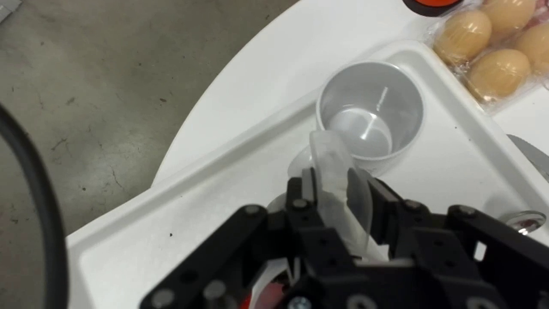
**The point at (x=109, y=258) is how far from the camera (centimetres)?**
33.6 cm

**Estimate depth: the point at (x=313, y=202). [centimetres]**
13.0 cm

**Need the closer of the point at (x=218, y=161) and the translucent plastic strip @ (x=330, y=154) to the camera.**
the translucent plastic strip @ (x=330, y=154)

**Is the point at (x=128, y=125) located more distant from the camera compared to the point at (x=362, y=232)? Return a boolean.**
true

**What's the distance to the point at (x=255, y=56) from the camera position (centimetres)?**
38.1 cm

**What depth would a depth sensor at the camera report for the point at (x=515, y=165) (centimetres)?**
28.5 cm

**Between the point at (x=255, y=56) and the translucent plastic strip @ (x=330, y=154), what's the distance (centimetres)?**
25.2 cm

